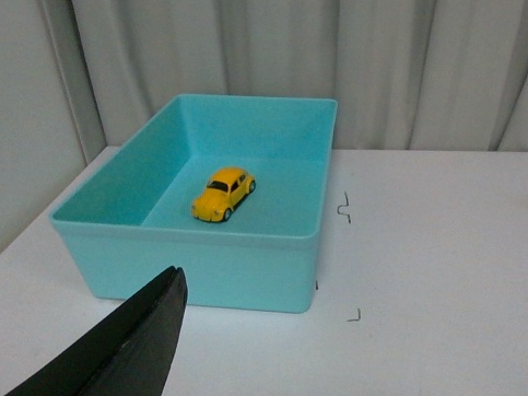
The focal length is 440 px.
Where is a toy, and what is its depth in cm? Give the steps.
Position in the image: (232, 183)
Opposite edges: (200, 219), (244, 170)
Apparent size = sqrt((244 - 200)^2 + (219 - 170)^2) = 66 px
Actual size ≈ 8.1 cm
Distance = focal length * actual size / apparent size = 440 * 8.1 / 66 = 54.0 cm
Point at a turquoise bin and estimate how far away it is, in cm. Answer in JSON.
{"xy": [166, 171], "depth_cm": 57.8}
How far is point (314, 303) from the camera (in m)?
0.425
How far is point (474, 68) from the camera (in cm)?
59.6
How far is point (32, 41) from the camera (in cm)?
53.2
